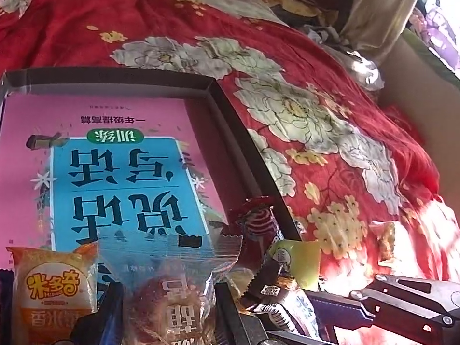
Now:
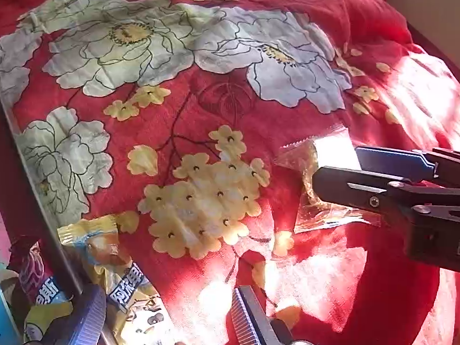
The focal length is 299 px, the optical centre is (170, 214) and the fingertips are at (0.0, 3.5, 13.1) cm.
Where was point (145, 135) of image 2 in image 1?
[314, 179]
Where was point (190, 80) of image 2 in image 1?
[336, 161]
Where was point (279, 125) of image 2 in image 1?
[372, 208]
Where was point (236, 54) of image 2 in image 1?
[358, 159]
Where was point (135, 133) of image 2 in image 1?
[309, 175]
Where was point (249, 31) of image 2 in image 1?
[364, 148]
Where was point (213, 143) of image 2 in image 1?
[345, 202]
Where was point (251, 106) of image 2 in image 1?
[362, 192]
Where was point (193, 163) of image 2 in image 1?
[337, 207]
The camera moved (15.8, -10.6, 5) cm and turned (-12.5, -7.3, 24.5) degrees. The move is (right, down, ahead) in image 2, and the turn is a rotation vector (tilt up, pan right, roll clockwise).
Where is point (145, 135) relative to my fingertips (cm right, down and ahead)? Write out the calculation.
Same point in image 1: (314, 179)
Lens distortion: too large to triangulate
Depth ≈ 19.5 cm
Right of the camera ≈ -1.7 cm
Down from the camera ≈ -5.3 cm
From the fingertips = (right, down, depth) - fingertips = (-1.7, -5.3, 19.5) - (0.0, 3.5, 13.1) = (-1.7, -8.8, 6.4) cm
If I closed now, would that point be between the fingertips? no
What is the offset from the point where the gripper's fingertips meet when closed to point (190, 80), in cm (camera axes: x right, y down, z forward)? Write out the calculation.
Same point in image 1: (336, 161)
Lens distortion: too large to triangulate
Depth ≈ 20.5 cm
Right of the camera ≈ 1.5 cm
Down from the camera ≈ -9.9 cm
From the fingertips = (right, down, depth) - fingertips = (1.5, -9.9, 20.5) - (0.0, 3.5, 13.1) = (1.5, -13.4, 7.4) cm
If I closed now, would that point be between the fingertips? no
